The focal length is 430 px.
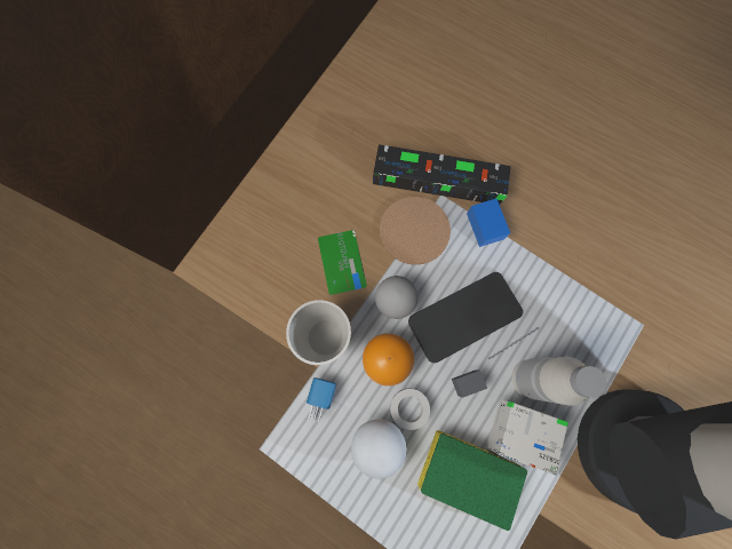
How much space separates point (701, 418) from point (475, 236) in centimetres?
32.4

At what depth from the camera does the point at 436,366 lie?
568 mm

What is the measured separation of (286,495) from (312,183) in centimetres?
97.1

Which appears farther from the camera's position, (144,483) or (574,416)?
(144,483)

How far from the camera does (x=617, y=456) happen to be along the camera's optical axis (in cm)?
47.8

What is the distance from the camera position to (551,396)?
45.9 cm

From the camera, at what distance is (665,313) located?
587 millimetres

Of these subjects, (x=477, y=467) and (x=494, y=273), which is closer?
(x=477, y=467)

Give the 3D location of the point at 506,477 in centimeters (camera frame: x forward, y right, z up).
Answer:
(50.7, 16.7, -24.2)

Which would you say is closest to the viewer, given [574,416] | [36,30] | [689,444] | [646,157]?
[36,30]

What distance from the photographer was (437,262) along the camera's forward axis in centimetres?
60.0

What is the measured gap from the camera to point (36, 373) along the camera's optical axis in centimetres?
127.7

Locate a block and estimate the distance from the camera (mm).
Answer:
[469,383], 535 mm

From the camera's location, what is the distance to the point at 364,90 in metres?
0.66

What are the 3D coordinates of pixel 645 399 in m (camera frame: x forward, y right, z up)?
(0.527, 0.346, -0.155)

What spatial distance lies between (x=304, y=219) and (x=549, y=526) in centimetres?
115.1

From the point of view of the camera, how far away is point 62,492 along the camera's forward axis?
1.21 m

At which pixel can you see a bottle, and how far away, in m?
[558, 380], 0.446 m

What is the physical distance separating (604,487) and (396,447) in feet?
0.84

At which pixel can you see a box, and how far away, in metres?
(440,174), 0.589 metres

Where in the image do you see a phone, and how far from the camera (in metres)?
(464, 317), 0.575 metres
